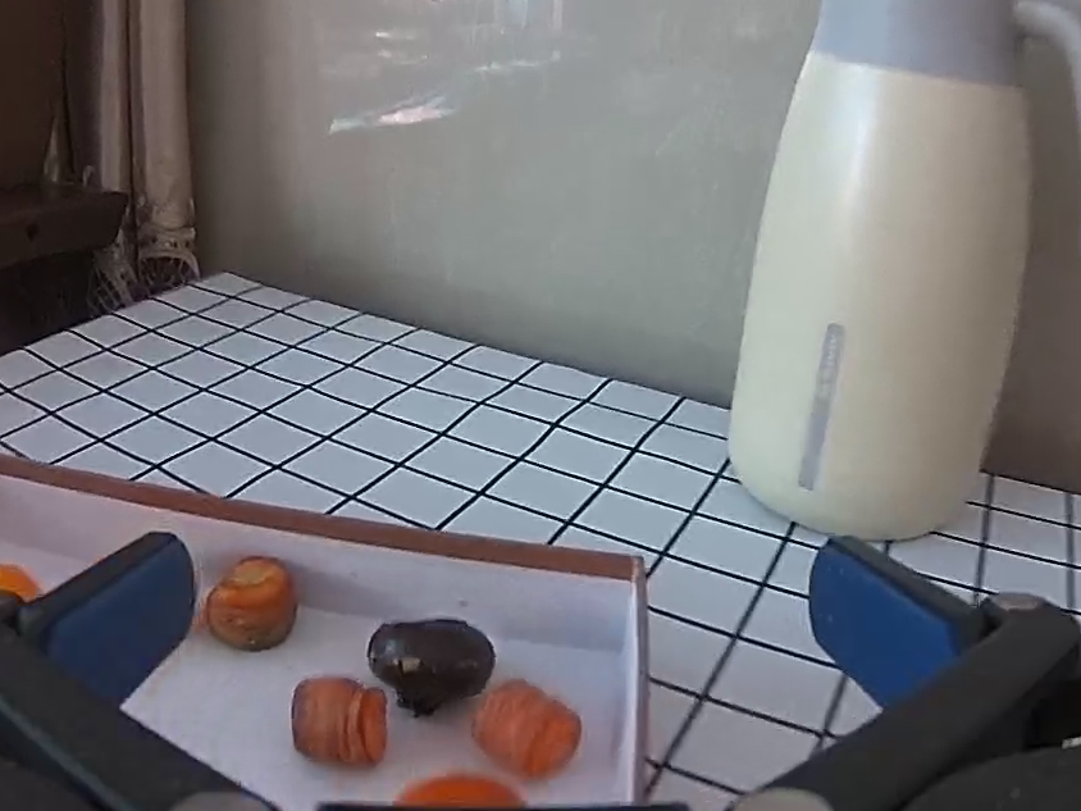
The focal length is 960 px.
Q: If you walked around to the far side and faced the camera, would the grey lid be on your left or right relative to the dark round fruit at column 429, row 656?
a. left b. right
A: a. left
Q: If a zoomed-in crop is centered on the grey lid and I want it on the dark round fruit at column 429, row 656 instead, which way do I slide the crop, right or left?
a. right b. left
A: b. left
